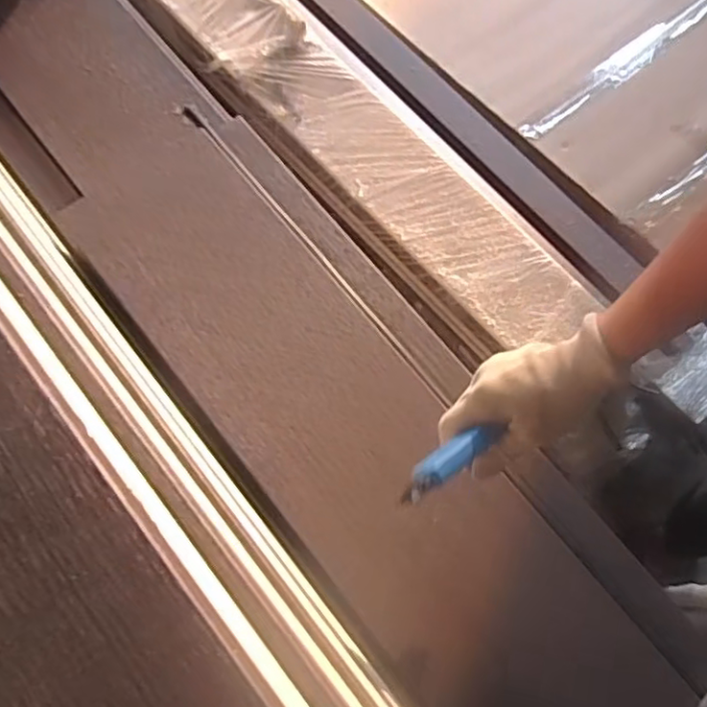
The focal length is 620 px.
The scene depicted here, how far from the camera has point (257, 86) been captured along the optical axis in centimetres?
96.6

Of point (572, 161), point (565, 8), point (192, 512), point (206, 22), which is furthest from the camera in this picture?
point (565, 8)

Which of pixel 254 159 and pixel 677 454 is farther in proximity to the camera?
pixel 677 454

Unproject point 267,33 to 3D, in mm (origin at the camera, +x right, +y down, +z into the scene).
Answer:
(-107, -429, 977)

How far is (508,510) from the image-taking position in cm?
53.5

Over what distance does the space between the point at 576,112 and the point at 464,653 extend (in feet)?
3.30

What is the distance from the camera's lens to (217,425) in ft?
1.93

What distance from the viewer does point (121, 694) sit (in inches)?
7.52

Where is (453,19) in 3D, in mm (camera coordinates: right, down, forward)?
(197, -603, 1256)

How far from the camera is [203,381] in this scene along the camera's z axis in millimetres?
609

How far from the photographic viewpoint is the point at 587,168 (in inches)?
43.33

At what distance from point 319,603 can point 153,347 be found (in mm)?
292

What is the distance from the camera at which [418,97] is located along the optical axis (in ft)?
3.75

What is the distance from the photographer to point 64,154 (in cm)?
78.8

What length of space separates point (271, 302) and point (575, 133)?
0.77 metres

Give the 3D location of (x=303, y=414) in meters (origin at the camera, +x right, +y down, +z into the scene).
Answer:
(-0.043, 0.060, 0.585)

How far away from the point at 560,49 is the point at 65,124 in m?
0.88

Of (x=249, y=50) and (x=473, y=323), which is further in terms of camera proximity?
(x=249, y=50)

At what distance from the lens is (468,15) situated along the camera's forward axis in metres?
1.26

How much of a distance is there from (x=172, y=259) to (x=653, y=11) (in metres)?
1.12

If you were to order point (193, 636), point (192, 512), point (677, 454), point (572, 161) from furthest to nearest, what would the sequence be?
point (572, 161) > point (677, 454) > point (192, 512) > point (193, 636)

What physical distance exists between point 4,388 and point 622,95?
121.1cm

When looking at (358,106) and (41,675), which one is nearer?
(41,675)
